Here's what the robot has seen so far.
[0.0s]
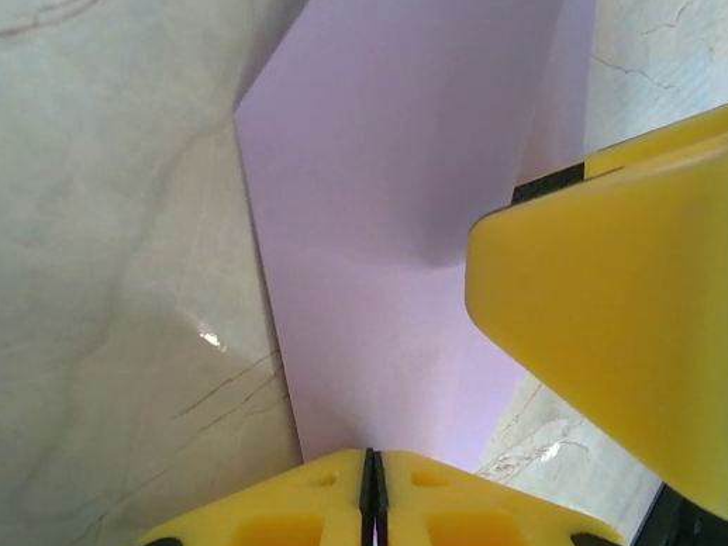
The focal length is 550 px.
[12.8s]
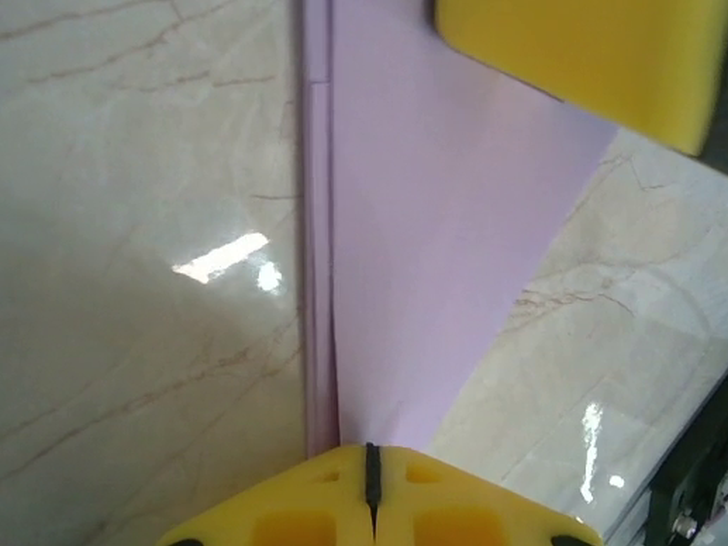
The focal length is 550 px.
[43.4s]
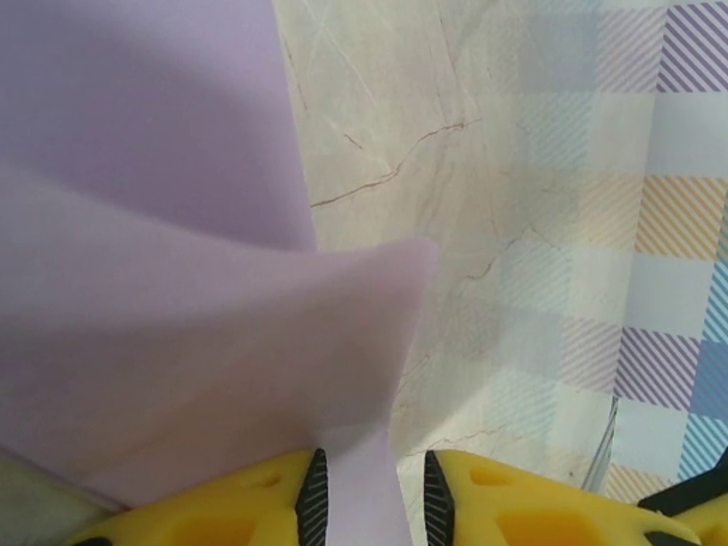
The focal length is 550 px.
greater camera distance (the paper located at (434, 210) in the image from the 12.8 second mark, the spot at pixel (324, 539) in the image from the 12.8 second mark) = the paper located at (434, 210) in the image from the 12.8 second mark
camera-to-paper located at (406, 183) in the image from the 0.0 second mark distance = 9.8 centimeters
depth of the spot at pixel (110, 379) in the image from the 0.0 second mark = 6.6 centimeters
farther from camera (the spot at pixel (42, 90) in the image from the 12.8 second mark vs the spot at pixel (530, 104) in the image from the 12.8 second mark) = the spot at pixel (530, 104) in the image from the 12.8 second mark
